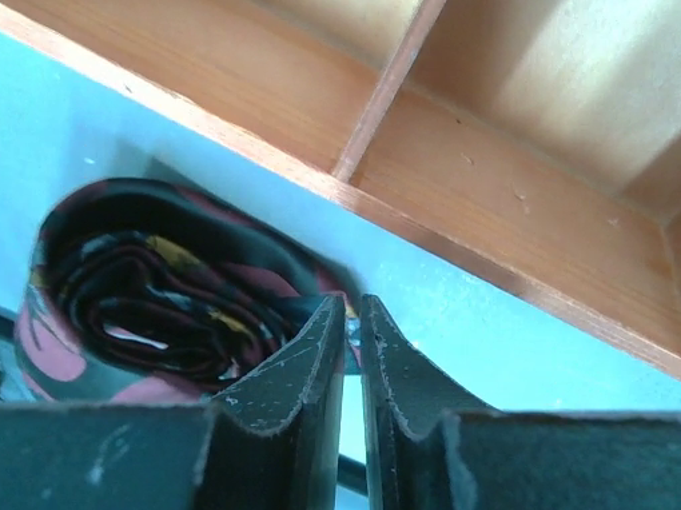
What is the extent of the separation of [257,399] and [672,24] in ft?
0.360

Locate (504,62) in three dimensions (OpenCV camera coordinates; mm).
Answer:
(38, -45, 119)

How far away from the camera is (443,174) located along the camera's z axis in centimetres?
11.4

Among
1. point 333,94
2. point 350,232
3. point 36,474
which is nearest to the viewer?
point 36,474

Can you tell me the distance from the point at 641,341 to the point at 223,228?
0.133 m

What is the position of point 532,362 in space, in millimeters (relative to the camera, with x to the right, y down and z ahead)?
(73, 41, 196)

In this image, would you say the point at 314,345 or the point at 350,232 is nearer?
the point at 314,345

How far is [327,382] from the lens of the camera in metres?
0.090

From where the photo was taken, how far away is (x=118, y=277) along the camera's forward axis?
0.187 m

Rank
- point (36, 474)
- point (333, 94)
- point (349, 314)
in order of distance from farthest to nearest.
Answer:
point (349, 314), point (333, 94), point (36, 474)

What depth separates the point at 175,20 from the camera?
0.368 ft

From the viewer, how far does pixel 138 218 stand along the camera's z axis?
7.17 inches

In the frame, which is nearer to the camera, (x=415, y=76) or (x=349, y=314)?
(x=415, y=76)

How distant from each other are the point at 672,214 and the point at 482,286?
63 millimetres

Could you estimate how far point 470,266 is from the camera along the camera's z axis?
0.346 feet

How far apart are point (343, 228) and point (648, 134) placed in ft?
0.310

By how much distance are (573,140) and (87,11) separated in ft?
0.371

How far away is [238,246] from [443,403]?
0.412 ft

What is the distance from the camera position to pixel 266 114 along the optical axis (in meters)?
0.104

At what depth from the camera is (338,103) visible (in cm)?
11.5

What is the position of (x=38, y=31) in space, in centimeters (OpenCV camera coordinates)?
(-5.7, -4.2, 9.8)

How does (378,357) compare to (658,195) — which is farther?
(658,195)

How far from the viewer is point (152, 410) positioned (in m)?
0.035
